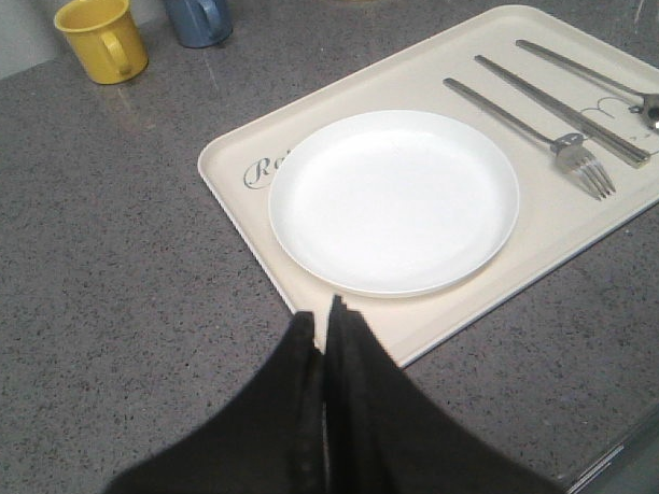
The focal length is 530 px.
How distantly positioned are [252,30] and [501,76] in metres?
0.286

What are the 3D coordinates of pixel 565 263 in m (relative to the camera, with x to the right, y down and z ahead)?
(0.160, 0.011, 0.360)

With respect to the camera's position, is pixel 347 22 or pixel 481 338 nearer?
pixel 481 338

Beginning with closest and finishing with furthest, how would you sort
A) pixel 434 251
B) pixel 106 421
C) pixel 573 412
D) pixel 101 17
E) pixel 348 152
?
pixel 573 412 < pixel 106 421 < pixel 434 251 < pixel 348 152 < pixel 101 17

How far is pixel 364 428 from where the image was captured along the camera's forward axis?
74 millimetres

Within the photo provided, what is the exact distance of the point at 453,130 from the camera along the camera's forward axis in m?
0.429

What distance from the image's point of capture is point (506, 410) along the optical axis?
30.5cm

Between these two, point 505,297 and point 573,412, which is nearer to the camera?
point 573,412

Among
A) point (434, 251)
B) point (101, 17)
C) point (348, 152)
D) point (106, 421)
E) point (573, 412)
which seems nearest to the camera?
point (573, 412)

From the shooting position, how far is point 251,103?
0.513 meters

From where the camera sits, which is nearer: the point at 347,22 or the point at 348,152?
the point at 348,152

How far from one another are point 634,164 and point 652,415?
0.647ft

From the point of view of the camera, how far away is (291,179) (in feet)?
1.380

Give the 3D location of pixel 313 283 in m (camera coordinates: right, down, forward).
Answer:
(-0.011, 0.026, 0.371)

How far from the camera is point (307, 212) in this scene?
0.410 meters

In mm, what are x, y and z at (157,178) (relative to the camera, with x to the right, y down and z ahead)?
(-150, -60, 462)

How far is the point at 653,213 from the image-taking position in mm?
375

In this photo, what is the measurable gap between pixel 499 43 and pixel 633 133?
166 mm

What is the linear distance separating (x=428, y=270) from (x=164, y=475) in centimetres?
31.6

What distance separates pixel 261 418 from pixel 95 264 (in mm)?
375

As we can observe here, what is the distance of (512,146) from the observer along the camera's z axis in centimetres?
43.1

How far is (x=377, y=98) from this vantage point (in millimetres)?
491

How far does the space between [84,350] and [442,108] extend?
348 mm
